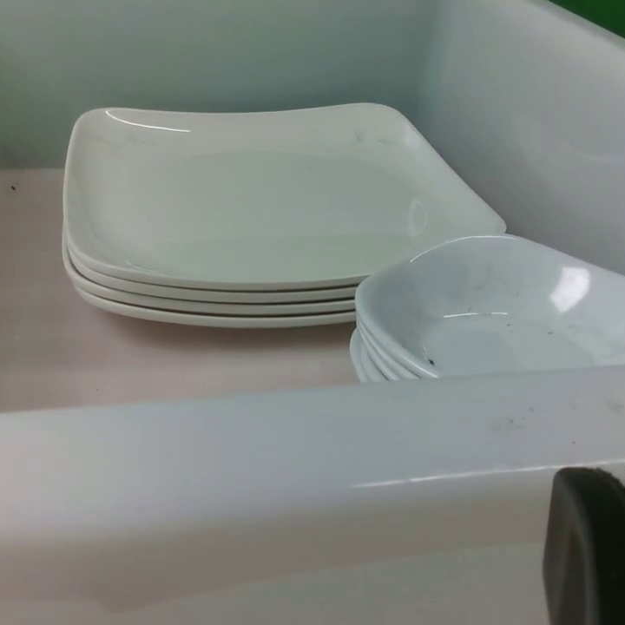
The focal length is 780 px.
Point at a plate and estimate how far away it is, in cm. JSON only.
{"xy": [281, 200], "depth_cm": 51.1}
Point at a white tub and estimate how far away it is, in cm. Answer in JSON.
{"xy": [328, 504], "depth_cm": 12.9}
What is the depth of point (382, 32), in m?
0.560
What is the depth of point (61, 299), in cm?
43.0
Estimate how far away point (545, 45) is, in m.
0.440
